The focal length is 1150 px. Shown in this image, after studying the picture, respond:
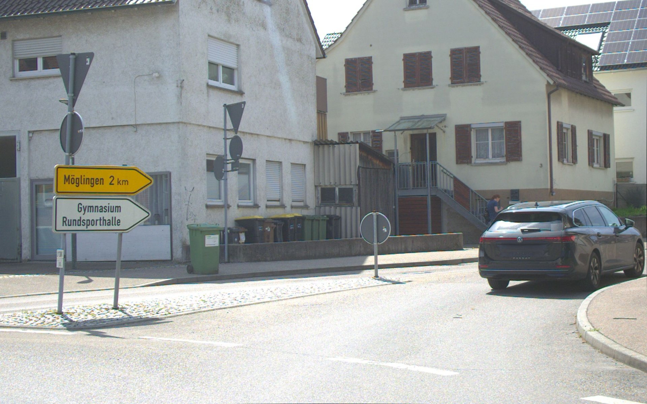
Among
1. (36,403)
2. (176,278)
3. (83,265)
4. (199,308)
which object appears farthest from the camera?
(83,265)

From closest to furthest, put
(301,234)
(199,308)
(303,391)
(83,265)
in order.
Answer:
1. (303,391)
2. (199,308)
3. (83,265)
4. (301,234)

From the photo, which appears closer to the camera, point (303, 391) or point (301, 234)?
point (303, 391)

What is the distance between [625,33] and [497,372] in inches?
1647

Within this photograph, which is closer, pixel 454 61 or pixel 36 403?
pixel 36 403

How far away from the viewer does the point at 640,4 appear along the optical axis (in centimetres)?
5173

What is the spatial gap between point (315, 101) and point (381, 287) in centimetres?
1582

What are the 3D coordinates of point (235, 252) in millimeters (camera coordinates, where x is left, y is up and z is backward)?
(2039, -1280, -27325)

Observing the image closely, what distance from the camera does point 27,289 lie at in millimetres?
22064

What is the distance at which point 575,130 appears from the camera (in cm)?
4024

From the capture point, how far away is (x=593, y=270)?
59.1 ft

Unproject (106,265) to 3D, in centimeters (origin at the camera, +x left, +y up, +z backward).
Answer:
(507, -158, -2730)

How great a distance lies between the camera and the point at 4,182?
2972 centimetres

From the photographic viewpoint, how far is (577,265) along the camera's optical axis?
58.4ft

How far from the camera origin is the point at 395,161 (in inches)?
1511

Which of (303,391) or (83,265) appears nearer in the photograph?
(303,391)

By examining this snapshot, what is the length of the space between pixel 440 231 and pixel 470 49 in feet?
20.5

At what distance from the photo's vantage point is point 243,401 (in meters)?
9.00

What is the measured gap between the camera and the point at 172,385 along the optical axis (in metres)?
9.63

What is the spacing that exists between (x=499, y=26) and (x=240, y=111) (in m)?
14.4

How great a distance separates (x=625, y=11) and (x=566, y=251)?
119 feet

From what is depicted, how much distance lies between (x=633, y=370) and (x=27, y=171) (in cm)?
2733

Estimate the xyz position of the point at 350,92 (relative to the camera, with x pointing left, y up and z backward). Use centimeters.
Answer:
(-104, 378, -4144)
